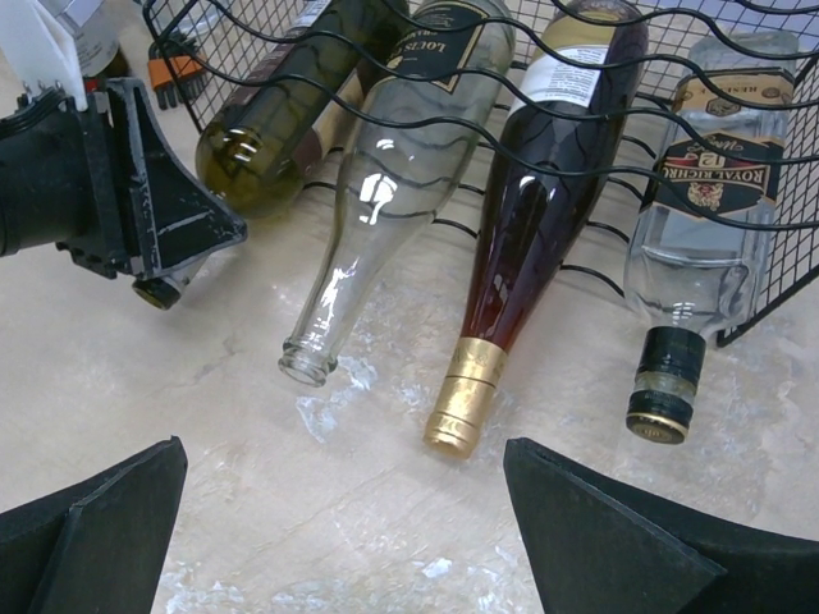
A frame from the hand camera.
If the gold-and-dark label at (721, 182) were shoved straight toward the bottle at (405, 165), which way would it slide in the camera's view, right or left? left
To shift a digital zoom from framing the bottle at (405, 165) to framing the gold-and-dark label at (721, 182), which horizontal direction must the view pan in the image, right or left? right
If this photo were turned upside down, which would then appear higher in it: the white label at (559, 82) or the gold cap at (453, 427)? the gold cap
